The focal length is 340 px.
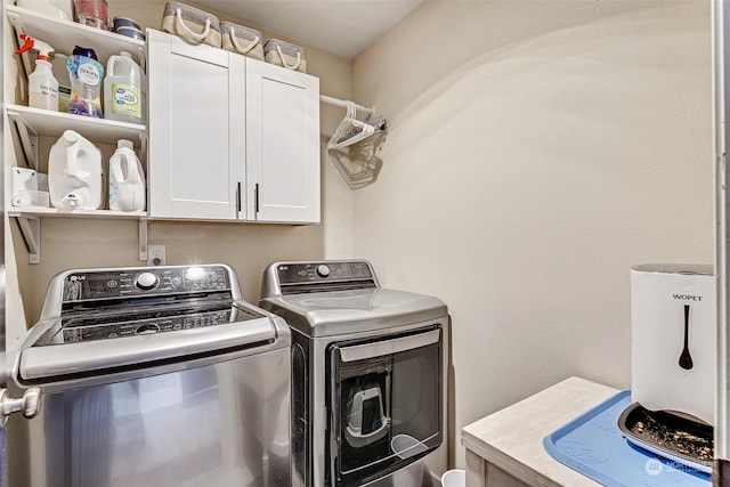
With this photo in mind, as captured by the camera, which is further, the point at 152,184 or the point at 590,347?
the point at 152,184

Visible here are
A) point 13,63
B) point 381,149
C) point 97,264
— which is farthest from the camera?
point 381,149

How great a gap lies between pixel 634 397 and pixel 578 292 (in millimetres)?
435

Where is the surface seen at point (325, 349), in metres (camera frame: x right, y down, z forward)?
(-0.15, 0.41, 1.32)

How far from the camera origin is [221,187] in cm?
168

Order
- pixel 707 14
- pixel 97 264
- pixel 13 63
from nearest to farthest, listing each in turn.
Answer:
pixel 707 14 < pixel 13 63 < pixel 97 264

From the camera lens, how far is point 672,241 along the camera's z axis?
1020 mm

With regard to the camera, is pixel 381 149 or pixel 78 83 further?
pixel 381 149

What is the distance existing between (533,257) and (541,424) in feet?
2.25

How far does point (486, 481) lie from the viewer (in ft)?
2.72

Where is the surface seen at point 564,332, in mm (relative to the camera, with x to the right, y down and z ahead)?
(743, 332, 1271)

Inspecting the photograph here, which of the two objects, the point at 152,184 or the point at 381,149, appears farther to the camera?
the point at 381,149

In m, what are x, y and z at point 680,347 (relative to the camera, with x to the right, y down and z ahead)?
(0.71, 0.23, 0.77)

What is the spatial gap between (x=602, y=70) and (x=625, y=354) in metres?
0.96

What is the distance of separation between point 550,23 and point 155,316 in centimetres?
190

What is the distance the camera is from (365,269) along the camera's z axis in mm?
2152

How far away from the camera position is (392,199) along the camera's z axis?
213 cm

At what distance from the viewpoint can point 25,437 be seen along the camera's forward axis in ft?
2.72

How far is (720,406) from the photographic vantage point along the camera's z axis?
0.37 meters

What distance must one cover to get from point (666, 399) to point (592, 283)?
468 mm

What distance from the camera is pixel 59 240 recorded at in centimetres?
157

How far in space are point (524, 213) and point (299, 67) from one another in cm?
147

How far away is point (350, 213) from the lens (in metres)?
2.52
